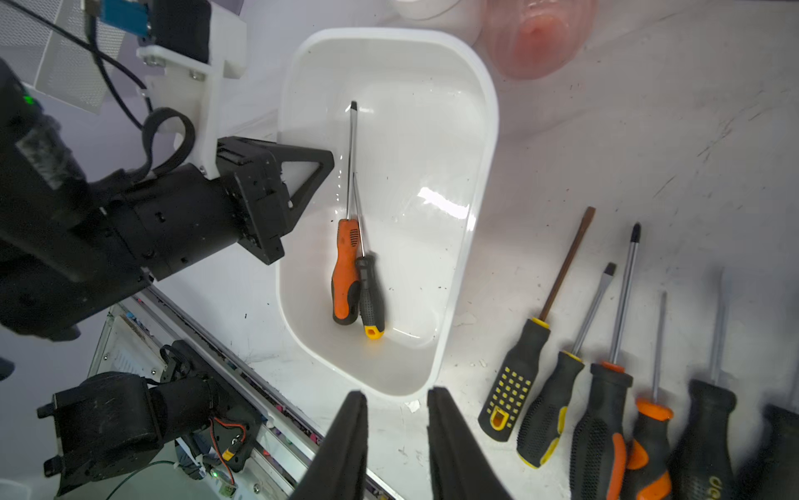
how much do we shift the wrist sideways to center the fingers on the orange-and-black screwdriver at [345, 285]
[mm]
left 50mm
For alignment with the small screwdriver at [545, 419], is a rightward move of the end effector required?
yes
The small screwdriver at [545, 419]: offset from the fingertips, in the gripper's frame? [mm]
right 110mm, down 112mm and forward 70mm
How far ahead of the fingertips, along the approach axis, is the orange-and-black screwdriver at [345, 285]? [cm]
around 16.6cm
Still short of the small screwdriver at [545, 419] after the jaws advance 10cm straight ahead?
no
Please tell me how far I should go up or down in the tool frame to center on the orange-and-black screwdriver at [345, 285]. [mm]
down 67mm
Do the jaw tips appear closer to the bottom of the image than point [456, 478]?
no
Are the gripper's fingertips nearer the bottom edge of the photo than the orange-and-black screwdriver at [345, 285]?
yes
